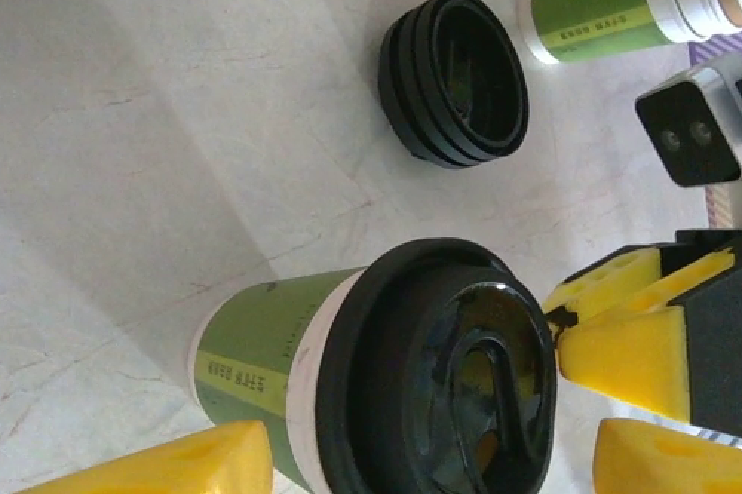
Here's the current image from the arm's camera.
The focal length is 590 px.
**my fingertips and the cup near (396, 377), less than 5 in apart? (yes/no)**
Yes

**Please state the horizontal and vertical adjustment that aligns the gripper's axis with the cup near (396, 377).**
0.3 in to the left, 0.8 in down

